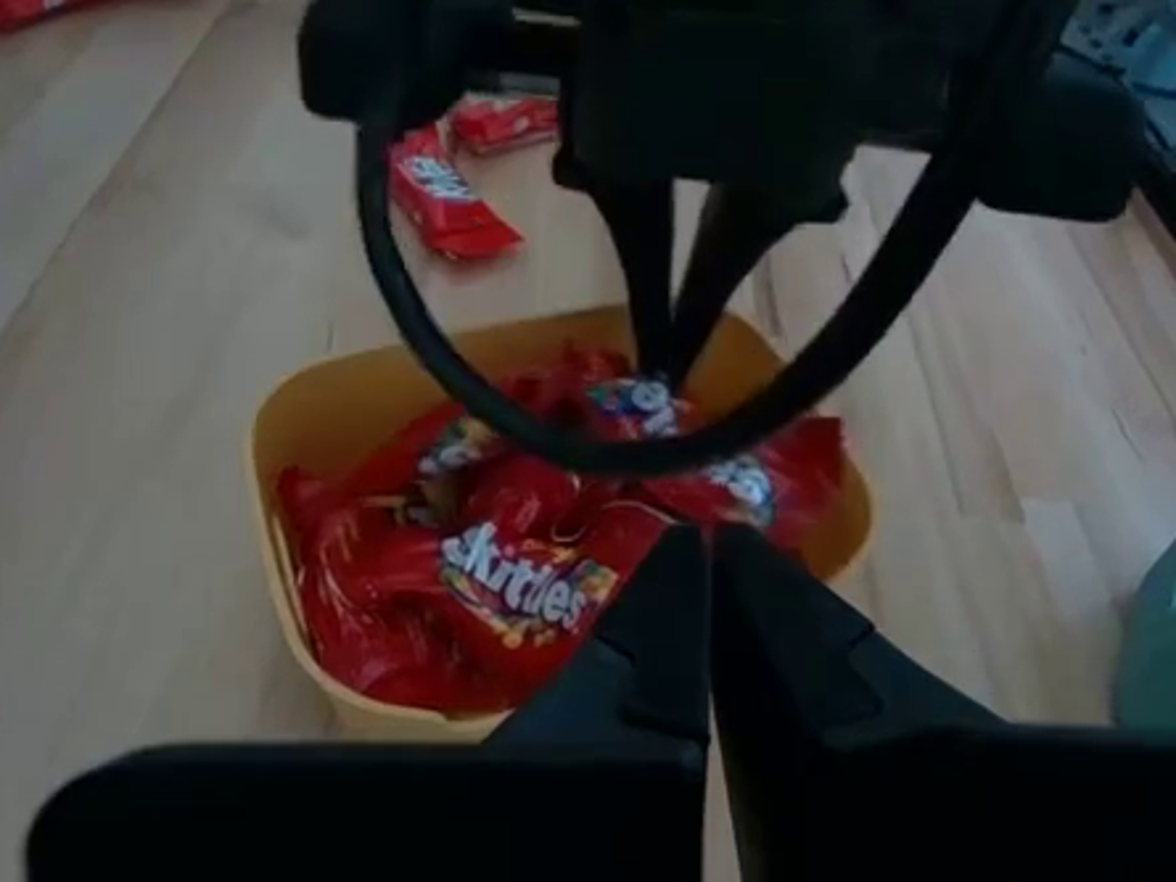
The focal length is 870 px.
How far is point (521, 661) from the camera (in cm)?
20.8
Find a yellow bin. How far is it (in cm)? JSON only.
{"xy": [339, 407], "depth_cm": 24.3}
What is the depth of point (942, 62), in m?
0.132
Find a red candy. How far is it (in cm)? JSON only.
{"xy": [463, 231], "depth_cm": 35.3}
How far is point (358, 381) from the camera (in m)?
0.242
